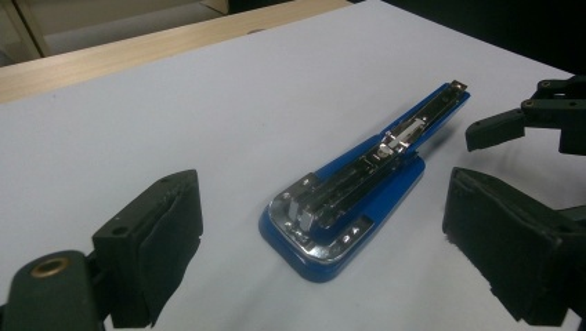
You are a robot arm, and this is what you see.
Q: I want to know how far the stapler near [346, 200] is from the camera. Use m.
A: 0.174 meters.
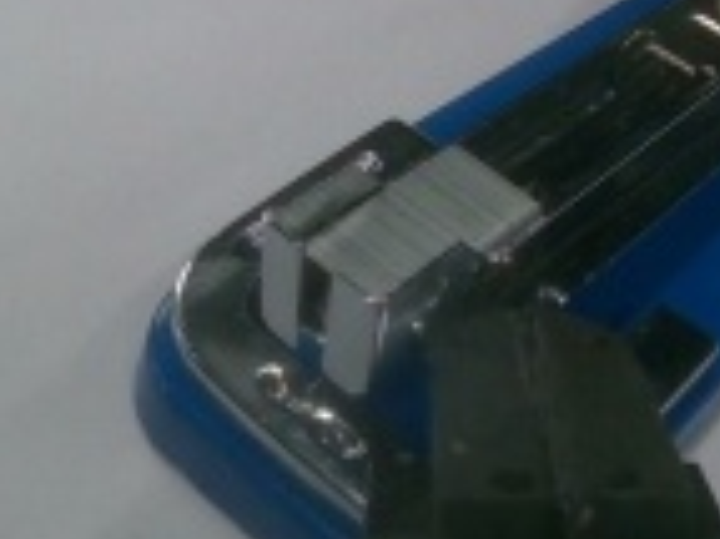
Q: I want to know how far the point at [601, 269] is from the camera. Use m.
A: 0.107 meters.
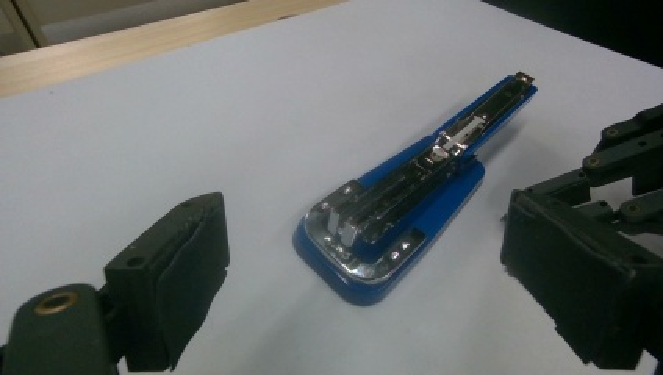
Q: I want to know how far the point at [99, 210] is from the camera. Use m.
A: 0.181 meters.
